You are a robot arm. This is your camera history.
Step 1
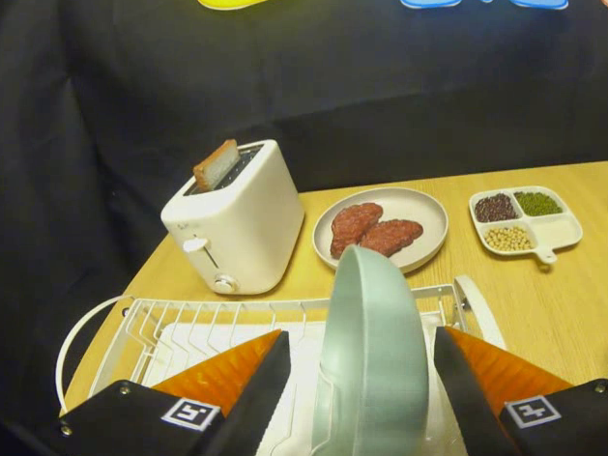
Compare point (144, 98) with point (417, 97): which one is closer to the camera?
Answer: Point (417, 97), by the look of it.
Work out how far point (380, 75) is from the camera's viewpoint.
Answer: Looks like 48.0 centimetres.
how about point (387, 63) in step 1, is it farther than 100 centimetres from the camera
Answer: no
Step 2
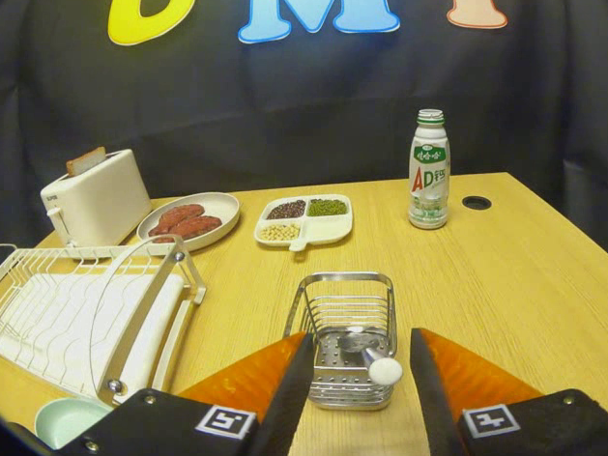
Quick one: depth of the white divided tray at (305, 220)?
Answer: It's roughly 52.7 centimetres from the lens.
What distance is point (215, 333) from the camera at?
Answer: It's roughly 33.5 centimetres from the lens.
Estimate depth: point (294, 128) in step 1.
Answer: It's roughly 57.2 centimetres from the lens.
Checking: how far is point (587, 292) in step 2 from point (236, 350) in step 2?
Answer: About 41.1 centimetres.
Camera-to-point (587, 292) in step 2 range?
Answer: About 25.7 centimetres.
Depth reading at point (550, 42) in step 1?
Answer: I'd estimate 35.0 centimetres.
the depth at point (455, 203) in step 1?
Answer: The depth is 49.6 centimetres.
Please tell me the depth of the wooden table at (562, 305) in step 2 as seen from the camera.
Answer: Looks like 25.6 centimetres.
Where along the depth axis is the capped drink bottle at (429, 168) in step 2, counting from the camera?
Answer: It's about 41.7 centimetres away.
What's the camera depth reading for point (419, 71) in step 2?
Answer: About 57.9 centimetres.
